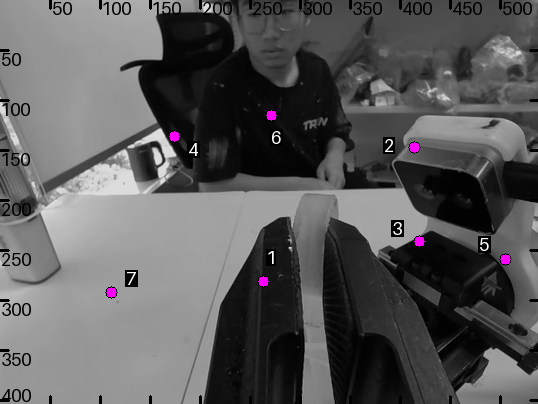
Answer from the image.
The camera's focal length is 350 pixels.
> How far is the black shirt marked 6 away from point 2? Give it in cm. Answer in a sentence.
My estimate is 76.0 cm.
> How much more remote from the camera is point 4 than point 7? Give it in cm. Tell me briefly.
By about 61.1 cm.
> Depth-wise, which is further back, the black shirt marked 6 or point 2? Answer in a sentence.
The black shirt marked 6, it's more distant.
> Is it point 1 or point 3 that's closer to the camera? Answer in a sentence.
Point 1 is closest.
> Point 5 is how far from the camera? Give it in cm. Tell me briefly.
Looks like 15.4 cm.
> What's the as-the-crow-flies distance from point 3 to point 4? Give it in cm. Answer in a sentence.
I get 95.6 cm.
